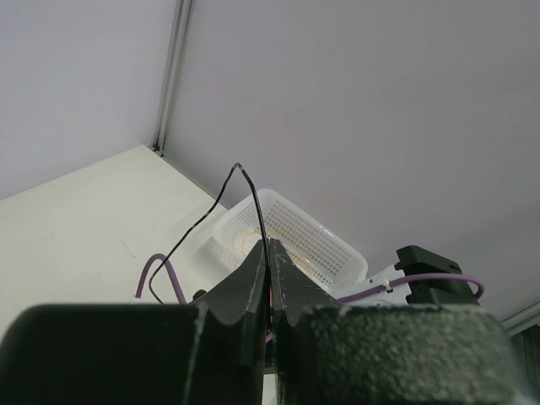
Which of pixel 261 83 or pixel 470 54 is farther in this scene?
pixel 261 83

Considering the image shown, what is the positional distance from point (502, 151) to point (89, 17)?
823mm

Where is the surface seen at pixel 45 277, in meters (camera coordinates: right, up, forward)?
(-0.440, -0.134, 0.634)

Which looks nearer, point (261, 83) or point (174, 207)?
point (261, 83)

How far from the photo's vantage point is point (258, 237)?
90.3 centimetres

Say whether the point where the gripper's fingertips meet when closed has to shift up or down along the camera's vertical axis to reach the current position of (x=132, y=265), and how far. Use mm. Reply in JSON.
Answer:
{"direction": "down", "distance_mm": 108}

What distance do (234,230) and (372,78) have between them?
1.543 ft

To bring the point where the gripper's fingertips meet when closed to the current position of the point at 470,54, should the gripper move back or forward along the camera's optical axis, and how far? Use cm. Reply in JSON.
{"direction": "forward", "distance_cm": 42.4}

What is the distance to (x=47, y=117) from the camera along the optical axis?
0.682 metres

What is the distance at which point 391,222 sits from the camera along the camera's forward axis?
0.794 meters

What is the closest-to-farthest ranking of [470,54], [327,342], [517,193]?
[327,342] < [470,54] < [517,193]

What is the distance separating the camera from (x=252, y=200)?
0.875 m

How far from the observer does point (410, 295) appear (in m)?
0.386

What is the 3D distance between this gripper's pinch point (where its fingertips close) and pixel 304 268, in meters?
0.768

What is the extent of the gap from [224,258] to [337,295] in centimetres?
41.9

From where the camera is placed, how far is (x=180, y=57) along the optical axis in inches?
34.05

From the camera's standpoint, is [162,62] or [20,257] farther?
[162,62]

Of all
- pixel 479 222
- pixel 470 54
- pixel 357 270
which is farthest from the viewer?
pixel 357 270

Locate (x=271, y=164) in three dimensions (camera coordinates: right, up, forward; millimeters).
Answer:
(-2, 115, 890)

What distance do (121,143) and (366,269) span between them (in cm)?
74.8

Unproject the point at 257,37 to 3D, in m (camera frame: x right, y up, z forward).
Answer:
(-0.033, 0.386, 0.746)

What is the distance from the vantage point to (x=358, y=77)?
2.235ft

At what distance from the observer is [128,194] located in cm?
85.0

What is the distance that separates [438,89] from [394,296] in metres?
0.434

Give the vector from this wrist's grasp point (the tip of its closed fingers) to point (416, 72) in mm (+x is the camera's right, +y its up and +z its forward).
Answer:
(277, 275, 476)

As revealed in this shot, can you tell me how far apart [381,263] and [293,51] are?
0.562 meters

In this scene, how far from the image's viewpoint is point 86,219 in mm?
754
